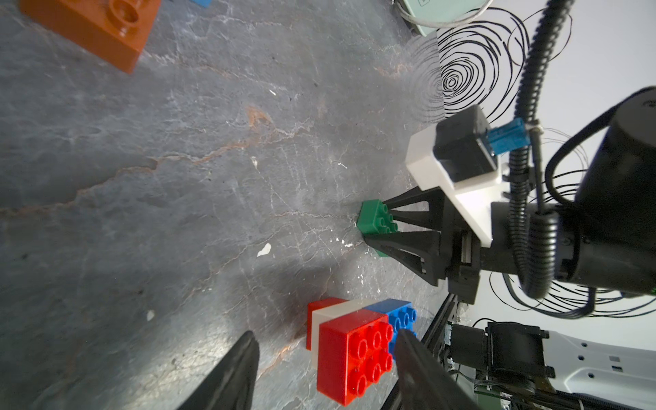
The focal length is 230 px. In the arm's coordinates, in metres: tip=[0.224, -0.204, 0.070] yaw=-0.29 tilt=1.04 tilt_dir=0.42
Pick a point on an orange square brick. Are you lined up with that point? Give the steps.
Orange square brick: pixel (108, 26)
Spot straight below the gripper: (240, 309)
Gap right in the image ≈ -0.068 m
Gap up in the image ≈ 0.110 m
Image right, in the arm's axes = (cos(yaw), sin(yaw)) = (cos(-0.29), sin(-0.29)) = (0.958, -0.286)
Image up, in the arm's axes = (-sin(yaw), cos(yaw)) = (0.286, 0.958)
Move = gap right × image right + gap up × image up = -0.068 × (0.958, -0.286) + 0.110 × (0.286, 0.958) = (-0.034, 0.125) m
Target = tip + move = (0.224, -0.204) + (-0.034, 0.125) = (0.190, -0.079) m
Distance to move = √((-0.034)² + 0.125²) = 0.130 m
Lined up (within 0.02 m)? 0.130 ≥ 0.02, so no
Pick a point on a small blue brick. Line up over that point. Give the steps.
Small blue brick: pixel (401, 315)
Spot straight below the gripper: (240, 309)
Gap right in the image ≈ 0.091 m
Gap up in the image ≈ -0.014 m
Image right, in the arm's axes = (cos(yaw), sin(yaw)) = (cos(-0.29), sin(-0.29)) = (0.958, -0.286)
Image up, in the arm's axes = (-sin(yaw), cos(yaw)) = (0.286, 0.958)
Move = gap right × image right + gap up × image up = 0.091 × (0.958, -0.286) + (-0.014) × (0.286, 0.958) = (0.083, -0.039) m
Target = tip + move = (0.224, -0.204) + (0.083, -0.039) = (0.307, -0.243) m
Distance to move = √(0.083² + (-0.039)²) = 0.092 m
Lined up before the move (within 0.02 m)? 0.092 ≥ 0.02, so no
